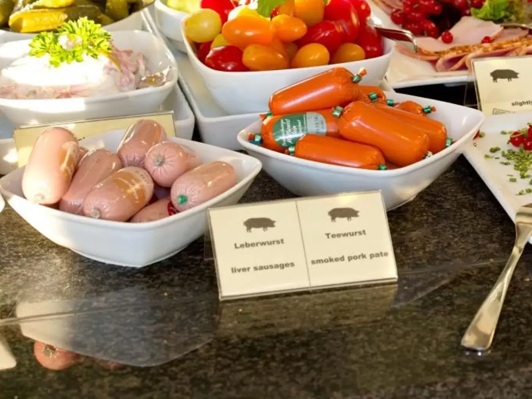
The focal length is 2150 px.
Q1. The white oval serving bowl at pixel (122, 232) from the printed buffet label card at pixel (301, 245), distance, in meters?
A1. 0.109 meters.

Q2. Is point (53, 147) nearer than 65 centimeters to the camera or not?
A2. No.

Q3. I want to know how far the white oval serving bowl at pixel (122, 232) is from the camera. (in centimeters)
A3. 132.1 centimeters.

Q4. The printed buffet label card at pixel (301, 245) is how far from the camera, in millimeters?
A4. 1332 millimeters.

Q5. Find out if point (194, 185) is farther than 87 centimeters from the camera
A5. Yes.

